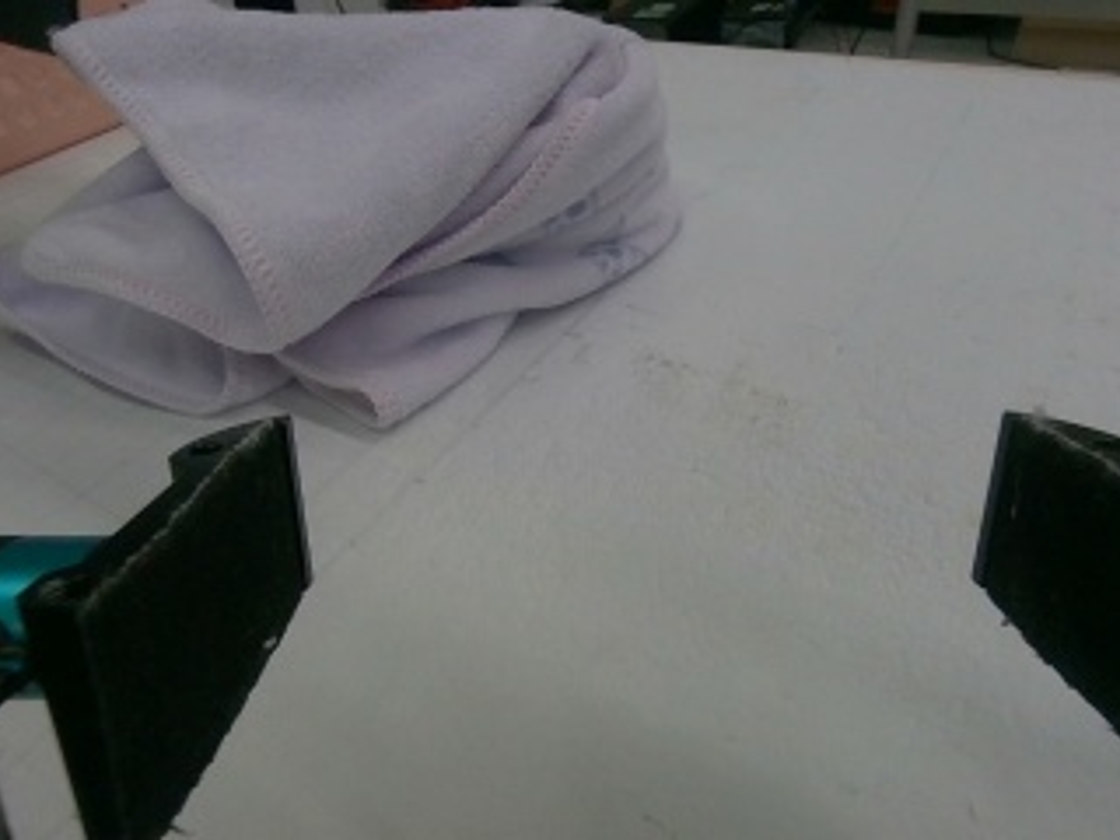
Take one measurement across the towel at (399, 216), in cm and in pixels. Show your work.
Physical size ~ 19.2 cm
Opposite edges: (63, 207), (678, 225)
Size in pixels = sqrt((678 - 63)**2 + (225 - 207)**2) = 615 px
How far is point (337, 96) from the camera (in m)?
0.205
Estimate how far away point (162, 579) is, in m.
0.067
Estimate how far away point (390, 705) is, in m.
0.147
